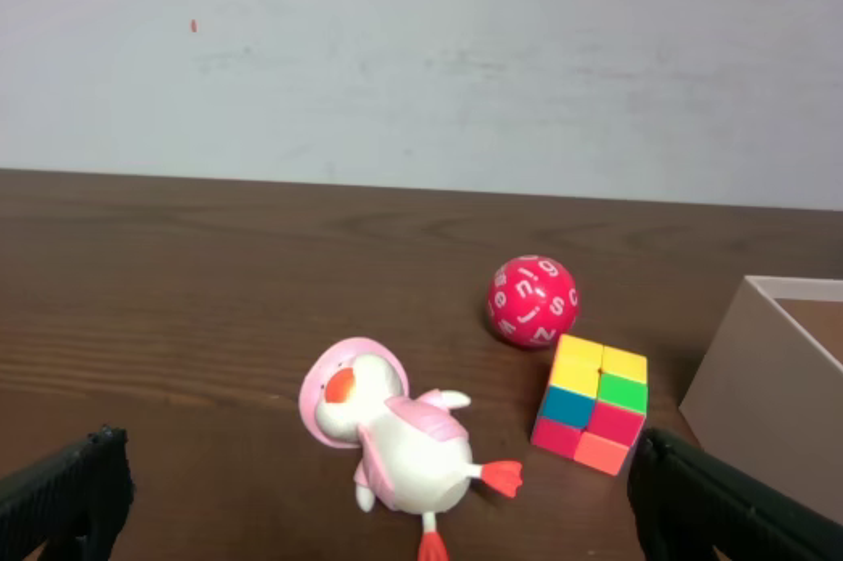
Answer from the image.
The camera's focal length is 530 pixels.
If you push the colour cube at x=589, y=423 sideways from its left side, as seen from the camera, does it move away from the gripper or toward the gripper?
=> away from the gripper
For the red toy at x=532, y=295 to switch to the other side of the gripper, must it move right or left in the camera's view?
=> left
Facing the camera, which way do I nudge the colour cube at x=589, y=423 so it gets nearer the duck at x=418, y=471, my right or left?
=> right
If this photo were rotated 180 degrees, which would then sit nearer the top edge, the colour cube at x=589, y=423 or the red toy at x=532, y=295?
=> the colour cube
